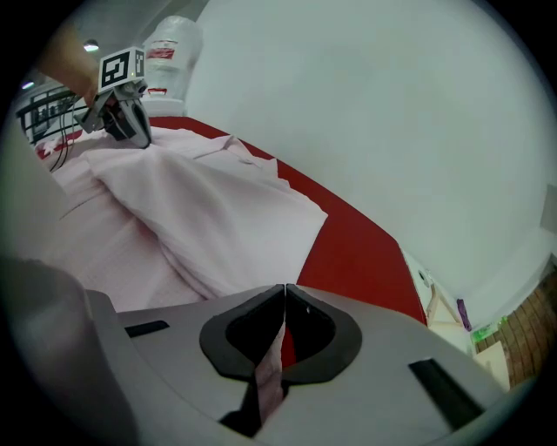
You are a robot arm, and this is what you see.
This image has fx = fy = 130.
the spot at pixel 211,321 z-depth:
5.0 cm
3D dist the spot at pixel 392,217 to the spot at pixel 392,213:
1.3 cm
the spot at pixel 392,213 depth from viewpoint:
36.7 cm
the spot at pixel 250,315 distance from lens:
6.3 cm
the spot at pixel 219,147 camera range:
30.2 cm
camera proximity the spot at pixel 315,229 vs the spot at pixel 392,217:
the spot at pixel 315,229
